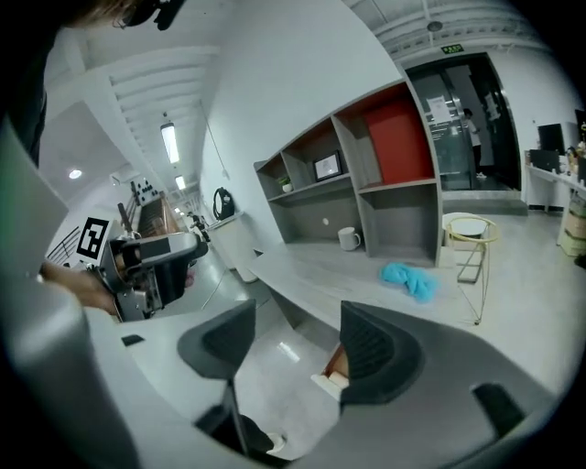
what is distance between the point at (189, 133) and the point at (237, 274)
1. 63.4 cm 2. 273.6 cm 3. 131.7 cm
-> 2
what is distance between the point at (343, 225) and the point at (240, 143)
1. 191.2 cm 2. 116.5 cm 3. 71.0 cm
-> 2
what is distance between the point at (395, 194) and the point at (291, 314)
1. 202.9 cm 2. 111.4 cm
-> 2
From the camera, how far is the point at (291, 314)?
1. 106.6 cm 2. 62.4 cm 3. 21.4 cm 4. 36.5 cm
-> 1
Work out how far the point at (395, 194) is from the camera's viewpoint.
1. 86.2 cm 2. 46.3 cm
-> 2
